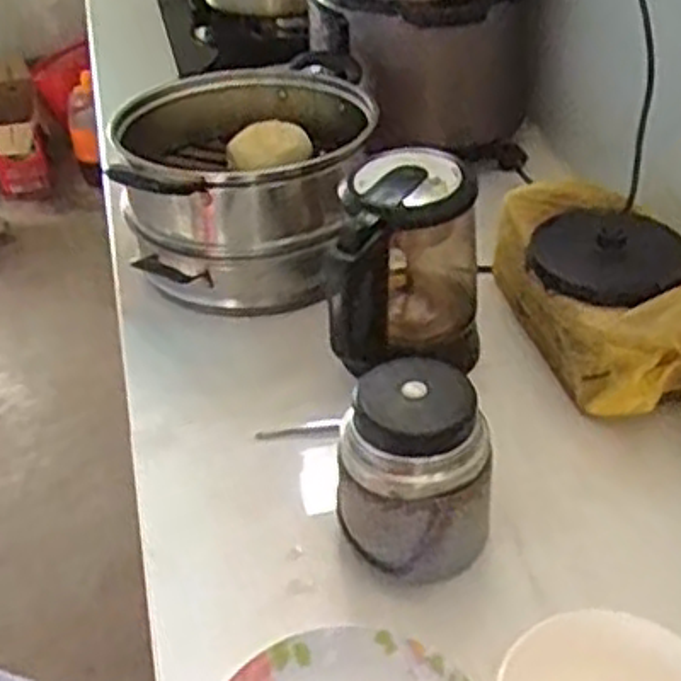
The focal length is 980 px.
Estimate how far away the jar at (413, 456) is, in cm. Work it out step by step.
Edges: (413, 357), (413, 584)
True size ≈ 17.1 cm
Size in the image = 584 - 357 = 227 px
Distance from the camera = focal length · true size / size in the image = 980 · 17.1 / 227 = 73.8 cm
